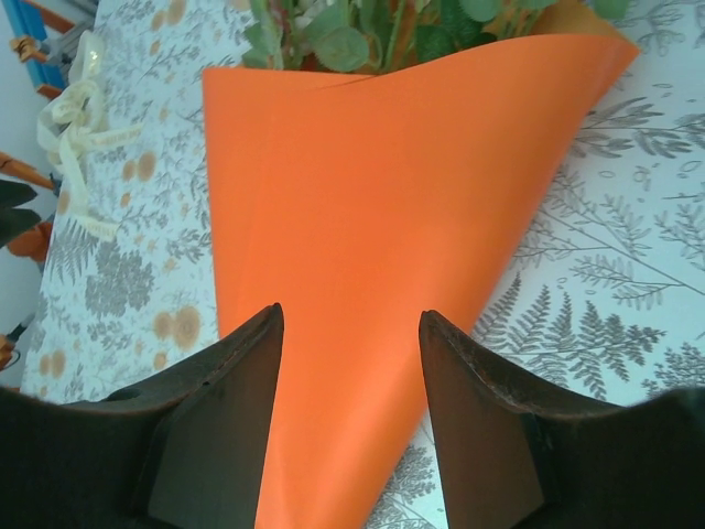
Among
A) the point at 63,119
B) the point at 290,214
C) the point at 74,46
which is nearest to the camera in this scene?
the point at 290,214

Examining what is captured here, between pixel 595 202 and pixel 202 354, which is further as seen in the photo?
pixel 595 202

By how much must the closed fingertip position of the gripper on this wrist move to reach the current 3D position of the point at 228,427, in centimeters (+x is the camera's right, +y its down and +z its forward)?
(-2.4, 1.4, -6.2)

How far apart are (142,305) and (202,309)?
0.108m

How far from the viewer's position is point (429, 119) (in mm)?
260

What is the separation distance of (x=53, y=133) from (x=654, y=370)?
76.7 cm

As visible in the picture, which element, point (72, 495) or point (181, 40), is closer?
point (72, 495)

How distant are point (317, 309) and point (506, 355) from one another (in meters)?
0.127

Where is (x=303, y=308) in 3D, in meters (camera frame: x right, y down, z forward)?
(-0.036, 0.032, 0.306)

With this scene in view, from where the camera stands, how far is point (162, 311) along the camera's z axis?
1.570 ft

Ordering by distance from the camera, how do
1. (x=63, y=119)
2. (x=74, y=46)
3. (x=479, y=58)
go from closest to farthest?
(x=479, y=58) → (x=63, y=119) → (x=74, y=46)

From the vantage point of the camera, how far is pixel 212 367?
9.1 cm

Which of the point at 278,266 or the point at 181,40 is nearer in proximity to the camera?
the point at 278,266

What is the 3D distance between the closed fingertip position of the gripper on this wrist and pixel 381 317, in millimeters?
124

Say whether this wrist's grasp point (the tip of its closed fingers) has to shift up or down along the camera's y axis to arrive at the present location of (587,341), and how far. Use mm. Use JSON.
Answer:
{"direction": "down", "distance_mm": 27}

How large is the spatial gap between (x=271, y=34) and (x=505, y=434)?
36.4 centimetres

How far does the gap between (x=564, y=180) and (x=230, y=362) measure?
246 mm

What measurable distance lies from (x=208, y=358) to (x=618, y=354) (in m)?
0.234

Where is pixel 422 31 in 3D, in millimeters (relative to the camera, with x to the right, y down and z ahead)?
(43, -148, 276)

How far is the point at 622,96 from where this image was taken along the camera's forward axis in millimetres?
257

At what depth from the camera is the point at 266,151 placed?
13.44 inches

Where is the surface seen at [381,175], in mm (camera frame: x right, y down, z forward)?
(17, -56, 277)

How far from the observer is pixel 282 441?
0.305m

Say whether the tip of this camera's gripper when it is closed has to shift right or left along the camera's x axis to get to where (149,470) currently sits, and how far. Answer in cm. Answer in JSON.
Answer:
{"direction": "left", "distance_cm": 2.6}

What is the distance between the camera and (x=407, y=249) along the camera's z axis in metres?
0.263

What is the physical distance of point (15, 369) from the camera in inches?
27.62

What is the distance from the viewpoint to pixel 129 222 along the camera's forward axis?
1.772 feet
